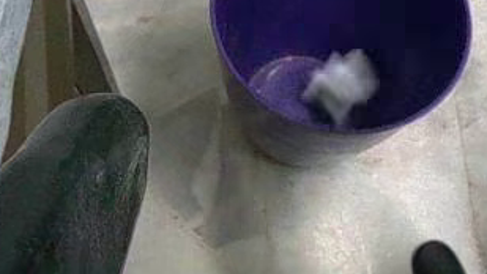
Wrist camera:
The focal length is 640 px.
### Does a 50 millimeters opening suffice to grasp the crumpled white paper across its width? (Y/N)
N.

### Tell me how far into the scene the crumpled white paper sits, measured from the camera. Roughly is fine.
Approximately 850 millimeters.

